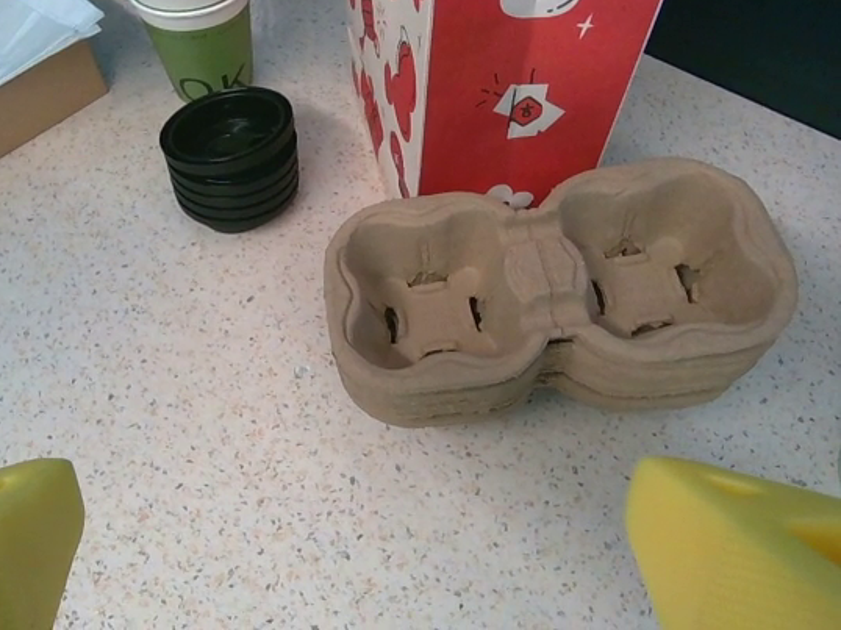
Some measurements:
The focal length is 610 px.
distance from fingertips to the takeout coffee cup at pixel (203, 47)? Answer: approx. 41.5 cm
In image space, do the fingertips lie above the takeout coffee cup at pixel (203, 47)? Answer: no
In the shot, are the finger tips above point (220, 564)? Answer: yes
